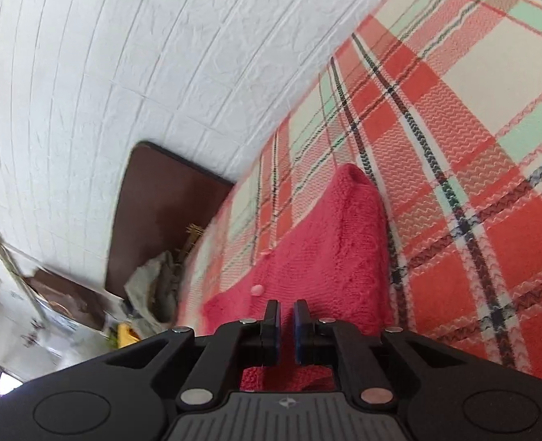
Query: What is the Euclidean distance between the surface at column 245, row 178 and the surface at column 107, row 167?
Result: Approx. 38.3 cm.
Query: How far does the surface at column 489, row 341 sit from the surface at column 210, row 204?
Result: Approx. 68.2 cm.
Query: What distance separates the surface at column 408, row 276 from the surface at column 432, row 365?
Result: Approx. 9.3 cm.
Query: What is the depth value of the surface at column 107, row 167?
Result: Approx. 68.8 cm.
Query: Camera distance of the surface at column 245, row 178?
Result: Approx. 57.8 cm.
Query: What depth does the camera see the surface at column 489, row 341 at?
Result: Approx. 9.2 cm.
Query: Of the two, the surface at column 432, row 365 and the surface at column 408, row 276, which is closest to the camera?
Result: The surface at column 432, row 365.
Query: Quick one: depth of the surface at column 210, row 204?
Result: Approx. 72.8 cm.
